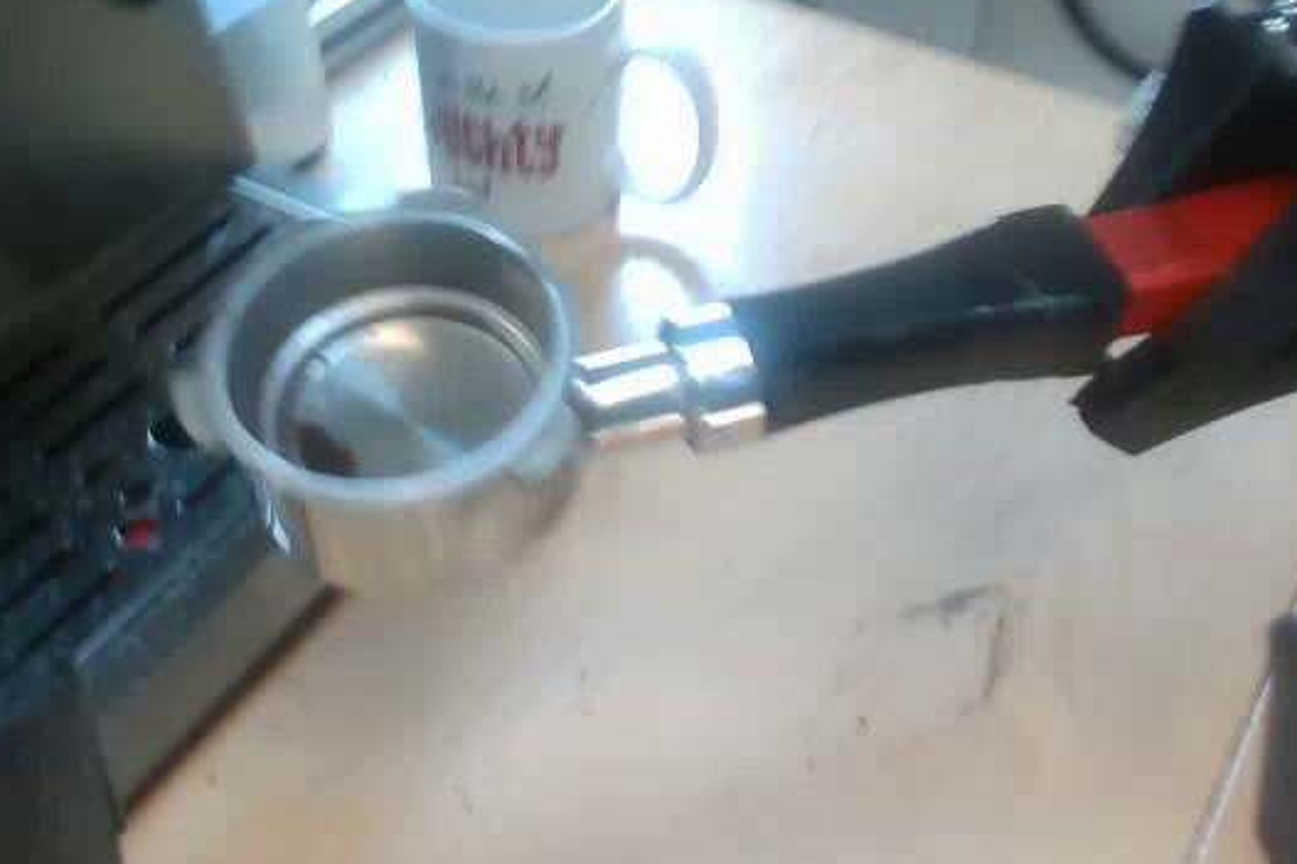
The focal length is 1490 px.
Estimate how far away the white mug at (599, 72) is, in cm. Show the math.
Physical span ≈ 10.6 cm
Edge pixels: (425, 96), (698, 59)
Span in pixels = √((698 − 425)² + (96 − 59)²) = 275 px
Depth = focal length × physical span / span in pixels = 1490 × 10.6 / 275 = 57.4 cm
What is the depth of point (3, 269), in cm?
46.3
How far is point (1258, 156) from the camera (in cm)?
28.1
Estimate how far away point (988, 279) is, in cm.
27.6
